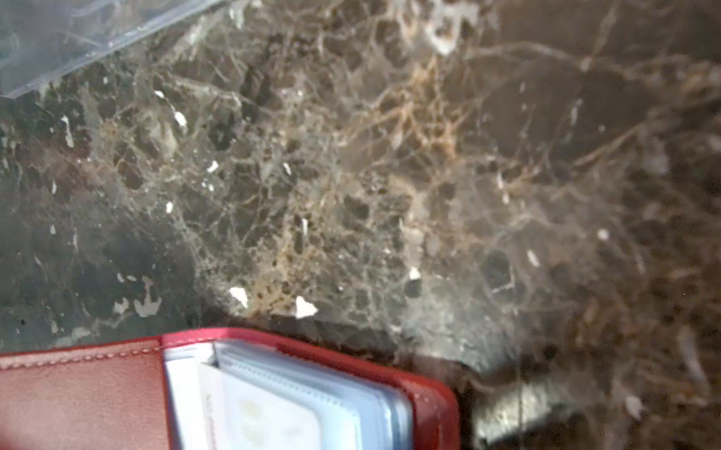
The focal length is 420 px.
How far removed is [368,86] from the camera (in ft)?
0.32

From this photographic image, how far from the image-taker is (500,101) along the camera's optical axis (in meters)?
0.08

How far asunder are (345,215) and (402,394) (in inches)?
1.65

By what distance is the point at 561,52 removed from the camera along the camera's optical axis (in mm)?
70

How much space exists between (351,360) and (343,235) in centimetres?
3.0

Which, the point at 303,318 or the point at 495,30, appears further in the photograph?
the point at 303,318

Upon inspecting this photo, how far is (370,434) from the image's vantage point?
0.311 ft

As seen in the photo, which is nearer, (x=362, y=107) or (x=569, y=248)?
(x=569, y=248)

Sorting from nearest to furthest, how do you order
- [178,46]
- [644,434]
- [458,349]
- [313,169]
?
[644,434], [458,349], [313,169], [178,46]

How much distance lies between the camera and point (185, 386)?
142 mm

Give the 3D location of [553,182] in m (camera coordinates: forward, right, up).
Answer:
(0.073, 0.036, 0.007)

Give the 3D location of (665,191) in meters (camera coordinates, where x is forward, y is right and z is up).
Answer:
(0.062, 0.050, 0.005)

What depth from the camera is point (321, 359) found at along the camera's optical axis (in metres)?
0.11

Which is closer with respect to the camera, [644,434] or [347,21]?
[644,434]

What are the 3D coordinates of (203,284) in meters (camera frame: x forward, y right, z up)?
(0.149, -0.050, -0.019)

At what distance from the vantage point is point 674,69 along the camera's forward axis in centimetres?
6.0

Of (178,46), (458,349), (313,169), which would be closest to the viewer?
(458,349)

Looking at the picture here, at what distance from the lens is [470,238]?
0.09 m

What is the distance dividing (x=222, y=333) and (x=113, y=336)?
8.6 centimetres

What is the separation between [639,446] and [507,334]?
0.03 meters

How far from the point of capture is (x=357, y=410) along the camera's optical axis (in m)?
0.10

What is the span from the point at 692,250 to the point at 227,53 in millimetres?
120
